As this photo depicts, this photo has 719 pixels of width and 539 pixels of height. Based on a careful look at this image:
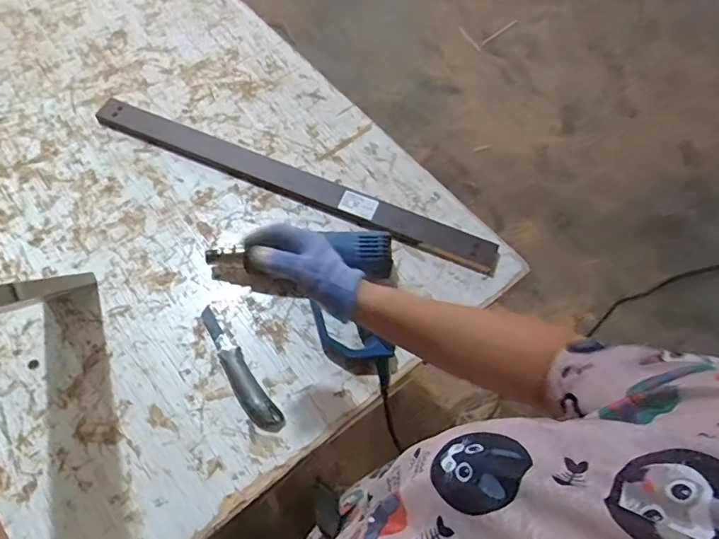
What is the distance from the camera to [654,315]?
5.693 feet

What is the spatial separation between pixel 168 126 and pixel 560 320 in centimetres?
136.2

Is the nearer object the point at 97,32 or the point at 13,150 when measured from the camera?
the point at 13,150

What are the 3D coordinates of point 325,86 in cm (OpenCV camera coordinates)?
(-7.0, -36.1, 95.6)

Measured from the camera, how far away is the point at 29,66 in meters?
0.92

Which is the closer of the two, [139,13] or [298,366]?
[298,366]

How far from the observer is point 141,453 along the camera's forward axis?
2.064 feet

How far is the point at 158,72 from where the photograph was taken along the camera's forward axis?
94.4 cm

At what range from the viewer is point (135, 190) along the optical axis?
81.7 cm

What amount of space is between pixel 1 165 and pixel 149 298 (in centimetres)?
39.2

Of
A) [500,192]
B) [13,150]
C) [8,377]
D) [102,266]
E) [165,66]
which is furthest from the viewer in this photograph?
[500,192]

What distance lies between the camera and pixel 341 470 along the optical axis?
1.39 meters

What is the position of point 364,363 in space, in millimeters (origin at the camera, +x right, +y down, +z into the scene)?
(5, 137, 714)

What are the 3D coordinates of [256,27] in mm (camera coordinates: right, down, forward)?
(-219, -511, 1014)

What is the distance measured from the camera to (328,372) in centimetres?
70.8

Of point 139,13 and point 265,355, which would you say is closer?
point 265,355

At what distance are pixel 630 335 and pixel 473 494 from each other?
158.2 cm

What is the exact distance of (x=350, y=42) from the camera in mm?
1866

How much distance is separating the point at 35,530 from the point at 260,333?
373mm

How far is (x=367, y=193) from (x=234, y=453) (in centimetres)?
47.5

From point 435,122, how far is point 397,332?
155.2 cm

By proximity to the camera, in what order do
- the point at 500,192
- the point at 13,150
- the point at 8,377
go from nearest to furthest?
the point at 8,377, the point at 13,150, the point at 500,192

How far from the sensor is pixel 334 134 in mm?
907
